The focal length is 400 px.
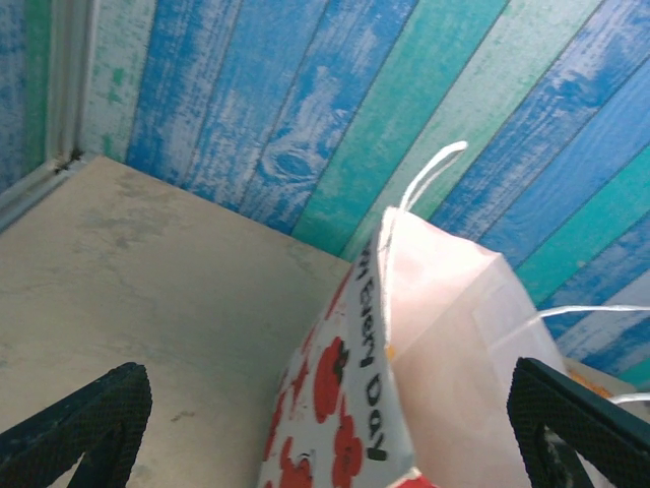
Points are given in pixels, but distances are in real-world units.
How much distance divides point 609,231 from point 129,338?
711 millimetres

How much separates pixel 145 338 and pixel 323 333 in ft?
0.720

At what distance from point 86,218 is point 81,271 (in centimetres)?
8.9

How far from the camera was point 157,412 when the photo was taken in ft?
1.245

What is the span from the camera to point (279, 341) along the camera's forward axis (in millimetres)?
504

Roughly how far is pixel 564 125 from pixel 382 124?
0.250 meters

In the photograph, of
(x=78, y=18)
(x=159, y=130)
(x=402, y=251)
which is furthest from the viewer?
(x=159, y=130)

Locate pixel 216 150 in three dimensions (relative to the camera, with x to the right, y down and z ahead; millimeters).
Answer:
(-167, -142, 601)

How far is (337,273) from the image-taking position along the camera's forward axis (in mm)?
651

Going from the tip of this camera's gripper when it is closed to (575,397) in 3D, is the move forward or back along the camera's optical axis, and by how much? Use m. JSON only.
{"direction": "back", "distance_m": 0.024}

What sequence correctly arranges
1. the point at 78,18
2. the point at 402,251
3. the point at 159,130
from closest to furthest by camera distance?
the point at 402,251
the point at 78,18
the point at 159,130

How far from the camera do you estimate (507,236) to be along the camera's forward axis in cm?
65.6

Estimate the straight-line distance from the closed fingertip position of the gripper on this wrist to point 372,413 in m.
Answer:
0.120

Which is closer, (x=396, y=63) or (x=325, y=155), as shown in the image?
(x=396, y=63)

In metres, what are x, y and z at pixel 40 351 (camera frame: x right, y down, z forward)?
(-0.271, 0.101, 0.370)

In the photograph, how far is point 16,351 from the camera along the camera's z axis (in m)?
0.362

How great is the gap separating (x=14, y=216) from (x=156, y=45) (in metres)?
0.277

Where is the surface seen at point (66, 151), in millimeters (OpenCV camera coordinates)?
(-388, -138, 584)

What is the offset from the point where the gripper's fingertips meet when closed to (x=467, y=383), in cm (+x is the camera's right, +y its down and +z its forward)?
(11.1, 7.7, 21.8)

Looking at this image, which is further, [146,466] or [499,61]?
[499,61]

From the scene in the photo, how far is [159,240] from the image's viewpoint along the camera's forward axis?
0.531 m

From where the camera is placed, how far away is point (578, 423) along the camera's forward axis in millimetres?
70

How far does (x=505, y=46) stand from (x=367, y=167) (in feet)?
0.775

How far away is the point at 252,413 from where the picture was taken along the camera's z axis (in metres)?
0.421

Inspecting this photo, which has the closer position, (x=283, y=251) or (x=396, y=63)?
(x=396, y=63)

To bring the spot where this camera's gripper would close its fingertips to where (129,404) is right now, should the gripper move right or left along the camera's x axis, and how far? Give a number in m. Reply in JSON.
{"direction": "left", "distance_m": 0.044}

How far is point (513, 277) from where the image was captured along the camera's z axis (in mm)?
325
